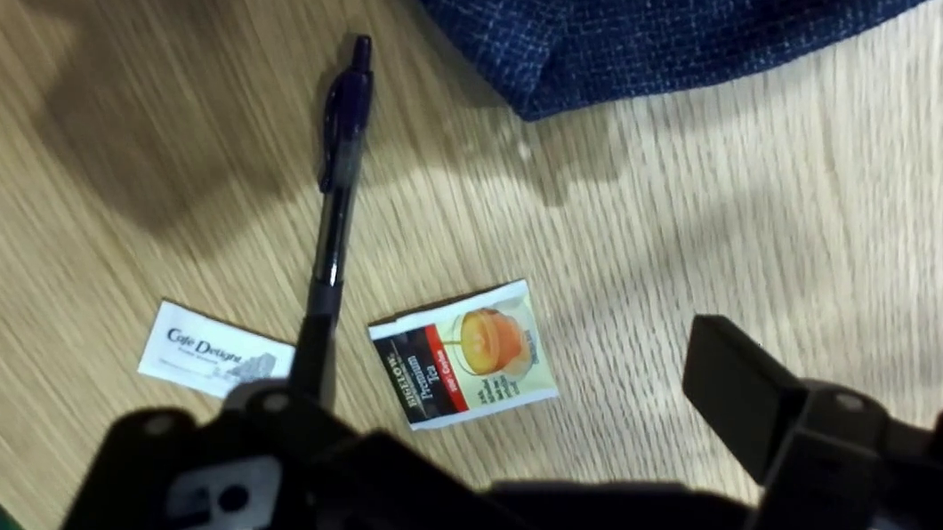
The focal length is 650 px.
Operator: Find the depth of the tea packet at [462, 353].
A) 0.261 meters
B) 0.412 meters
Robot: A)
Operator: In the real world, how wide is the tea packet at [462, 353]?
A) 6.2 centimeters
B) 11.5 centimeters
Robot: A)
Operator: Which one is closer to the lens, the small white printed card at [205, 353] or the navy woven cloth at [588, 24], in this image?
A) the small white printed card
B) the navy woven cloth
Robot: B)
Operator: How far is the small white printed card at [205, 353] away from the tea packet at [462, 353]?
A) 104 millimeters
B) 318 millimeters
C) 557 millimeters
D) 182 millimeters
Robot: A)
